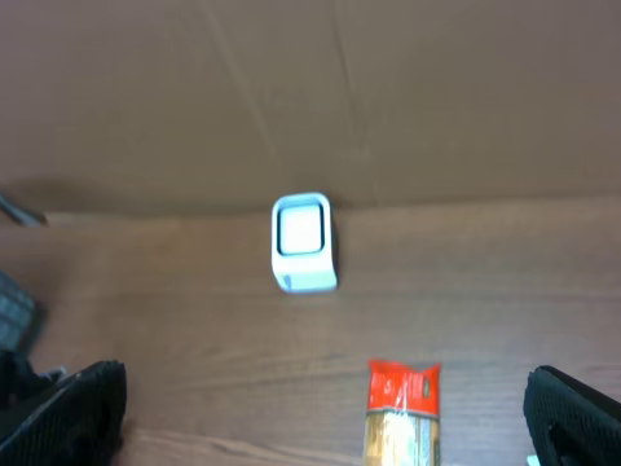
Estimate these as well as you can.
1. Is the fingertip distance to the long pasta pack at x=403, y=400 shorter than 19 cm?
No
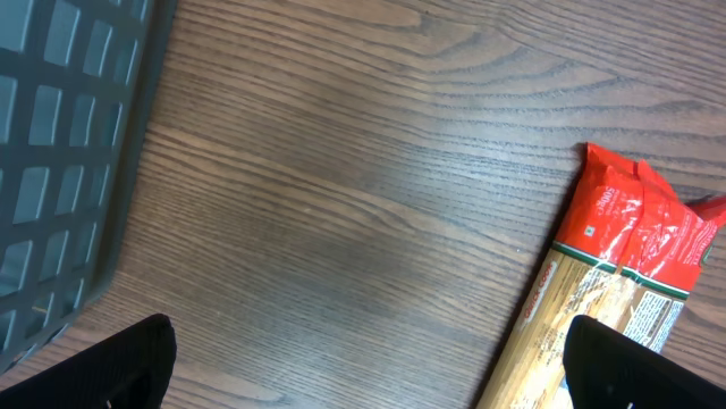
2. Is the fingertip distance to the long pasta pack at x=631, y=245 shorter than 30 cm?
Yes
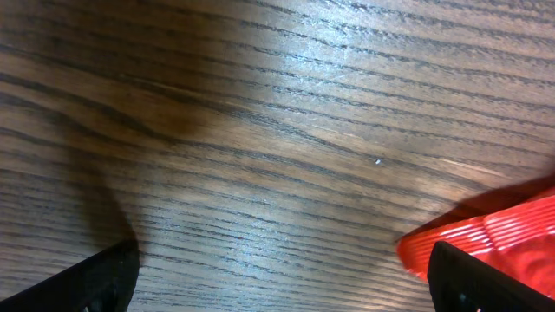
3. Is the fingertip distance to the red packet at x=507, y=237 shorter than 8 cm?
No
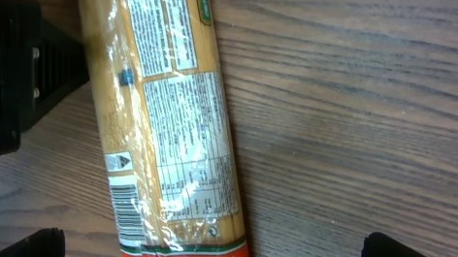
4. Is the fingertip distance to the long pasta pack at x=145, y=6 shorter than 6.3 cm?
No
